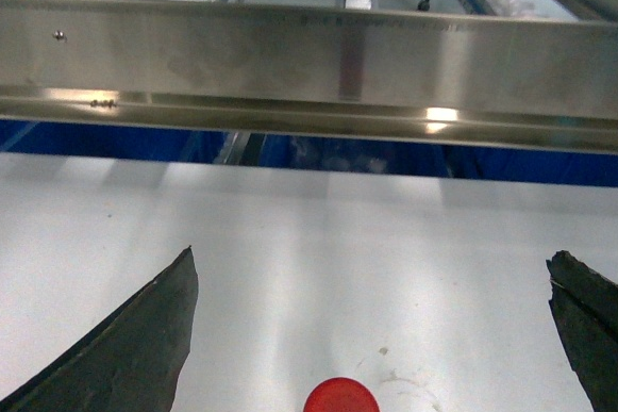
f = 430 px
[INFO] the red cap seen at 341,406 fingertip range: 5.3 in.
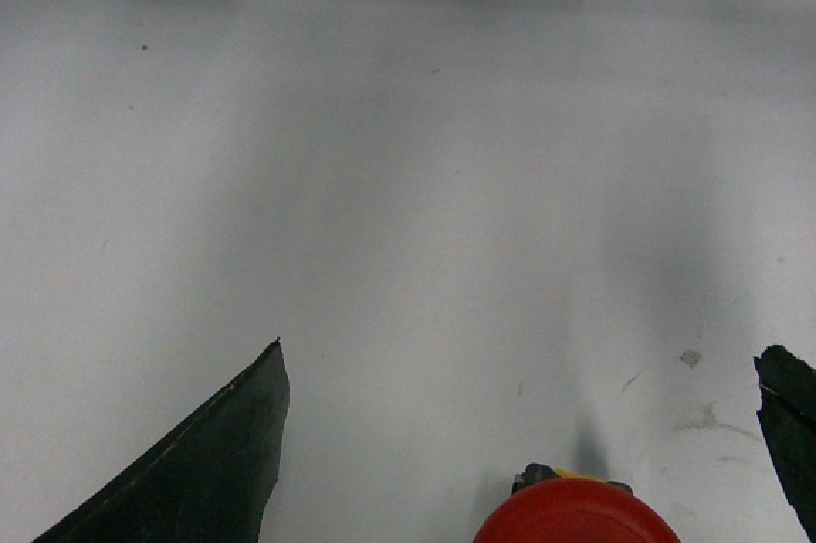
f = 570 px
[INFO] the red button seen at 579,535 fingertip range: 1.0 in.
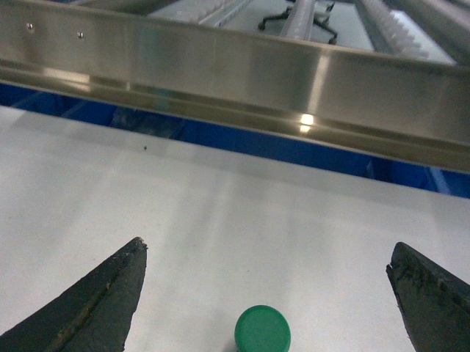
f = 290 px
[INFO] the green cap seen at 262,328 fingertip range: 4.6 in.
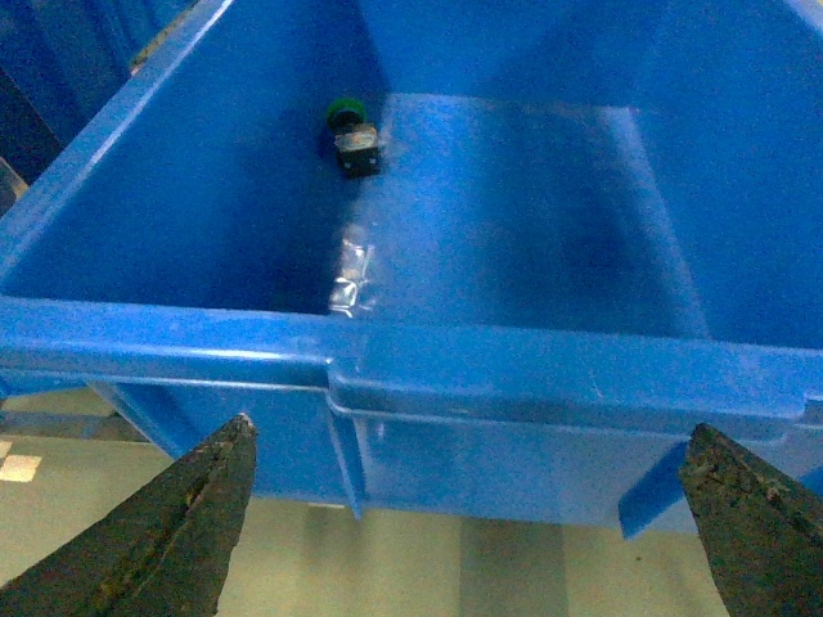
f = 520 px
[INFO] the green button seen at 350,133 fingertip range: 16.5 in.
